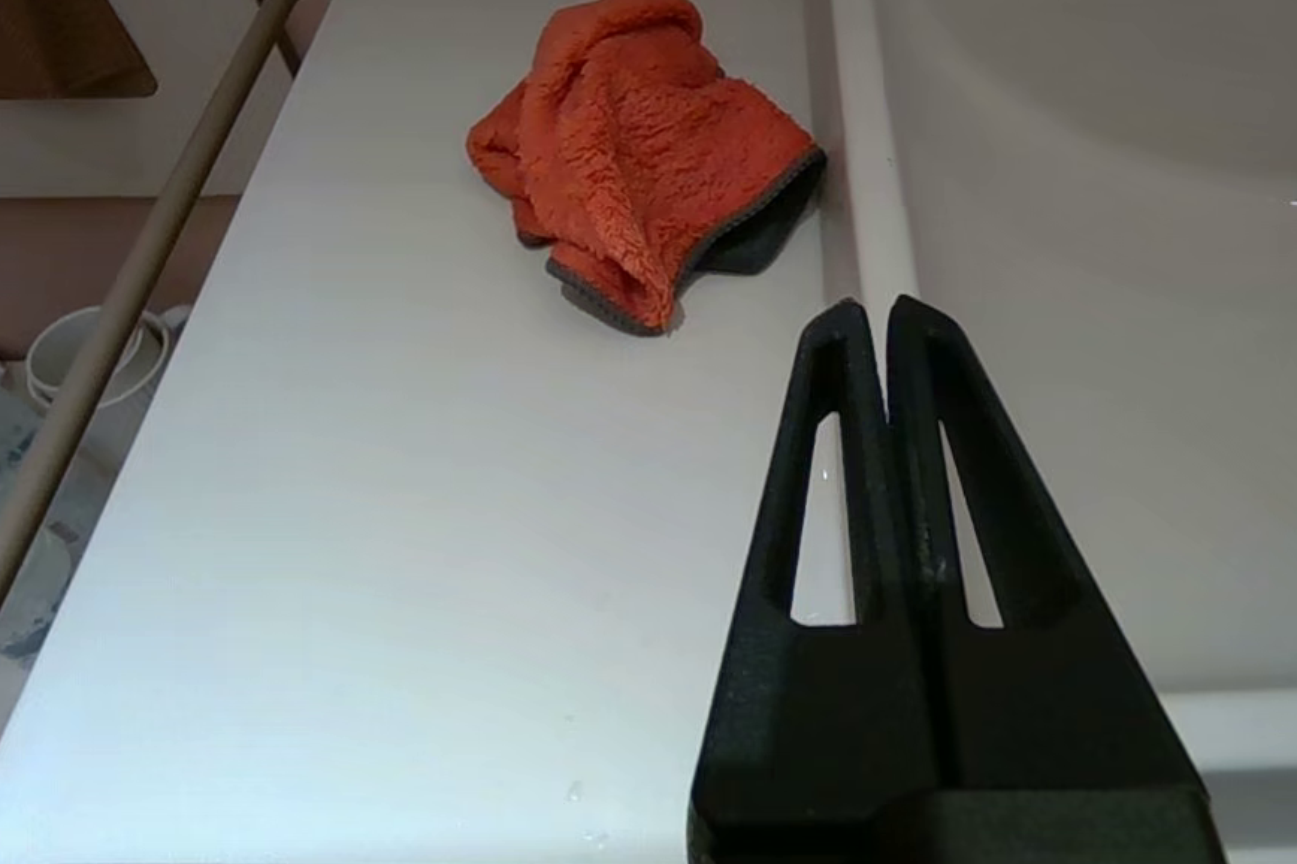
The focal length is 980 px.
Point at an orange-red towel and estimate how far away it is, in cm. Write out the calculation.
Position in the image: (653, 169)
Edges: (537, 46), (740, 273)
Size in the image = √((740 - 537)² + (273 - 46)²) = 305 px
True size ≈ 10.1 cm
Distance = focal length · true size / size in the image = 980 · 10.1 / 305 = 32.5 cm
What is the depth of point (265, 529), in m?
0.28
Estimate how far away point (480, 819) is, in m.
0.24
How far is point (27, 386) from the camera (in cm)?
73.6
